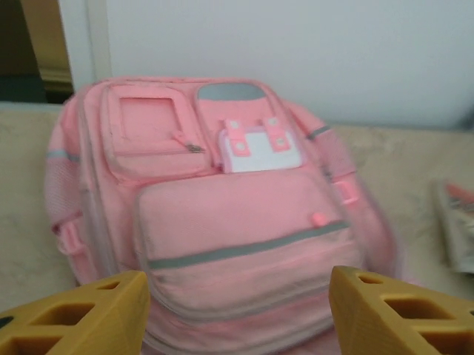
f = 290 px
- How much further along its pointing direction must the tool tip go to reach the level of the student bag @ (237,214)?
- 17.0 centimetres
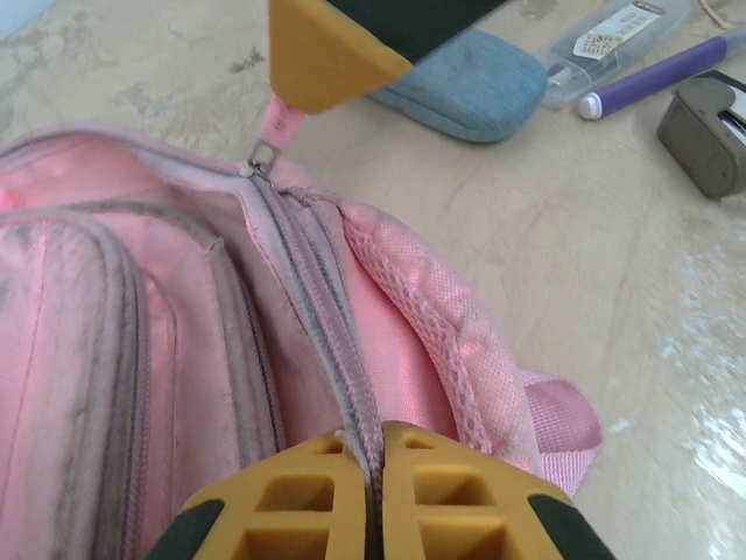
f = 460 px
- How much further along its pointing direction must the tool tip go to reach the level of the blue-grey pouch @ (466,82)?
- 20.3 centimetres
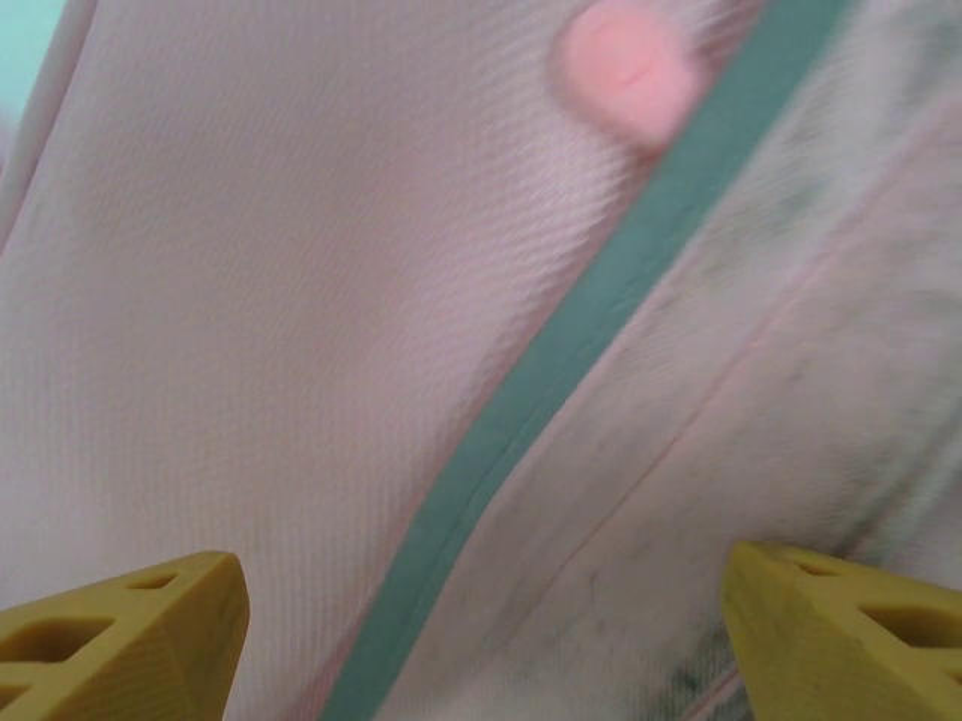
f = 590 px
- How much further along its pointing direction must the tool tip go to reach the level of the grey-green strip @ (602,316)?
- 1.4 centimetres
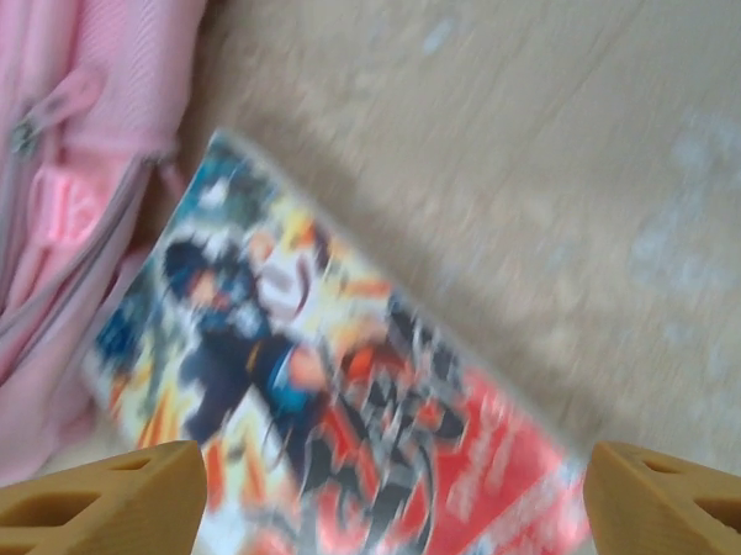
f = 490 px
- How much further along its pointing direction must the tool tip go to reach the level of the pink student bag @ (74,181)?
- 13.6 centimetres
